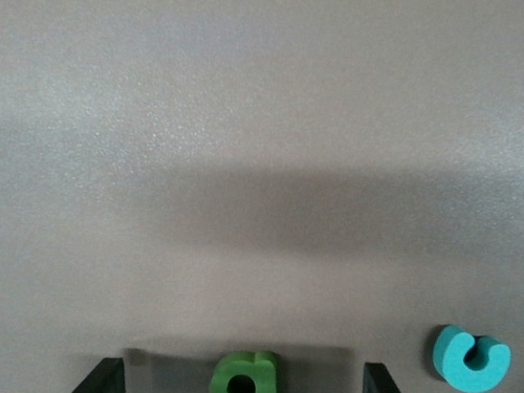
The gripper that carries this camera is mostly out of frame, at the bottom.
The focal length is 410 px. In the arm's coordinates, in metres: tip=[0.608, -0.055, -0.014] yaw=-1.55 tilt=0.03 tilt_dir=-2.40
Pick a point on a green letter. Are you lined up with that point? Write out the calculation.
Green letter: at (243, 391)
Going straight down, the gripper lands at: (243, 381)
Gap right in the image: about 0.001 m
Gap up in the image: about 0.001 m
Image right, in the arm's axes = (cos(yaw), sin(yaw)) = (cos(-1.55), sin(-1.55)) = (0.021, -1.000)
Image up, in the arm's axes = (-sin(yaw), cos(yaw)) = (1.000, 0.021)
Move = gap right * image right + gap up * image up = 0.001 * (0.021, -1.000) + 0.001 * (1.000, 0.021) = (0.001, -0.001) m
Target = tip + move = (0.608, -0.055) + (0.001, -0.001) = (0.609, -0.056) m
Distance to move = sqrt(0.001^2 + (-0.001)^2) = 0.001 m
Lined up (within 0.02 m)? 0.001 < 0.02, so yes
